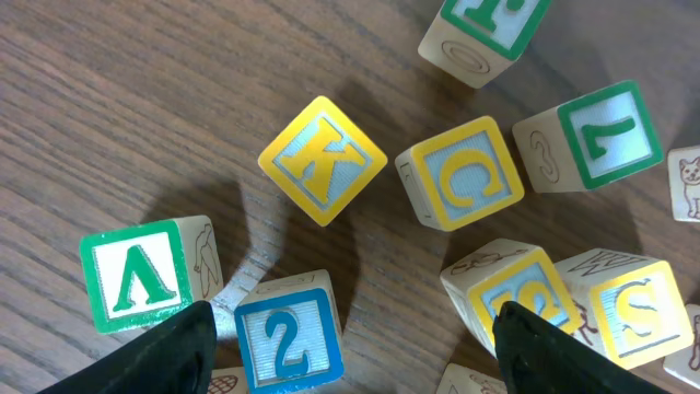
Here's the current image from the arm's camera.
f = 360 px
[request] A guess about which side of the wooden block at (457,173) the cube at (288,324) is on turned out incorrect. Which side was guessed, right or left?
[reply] Right
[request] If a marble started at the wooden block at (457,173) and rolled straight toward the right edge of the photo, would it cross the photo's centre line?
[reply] No
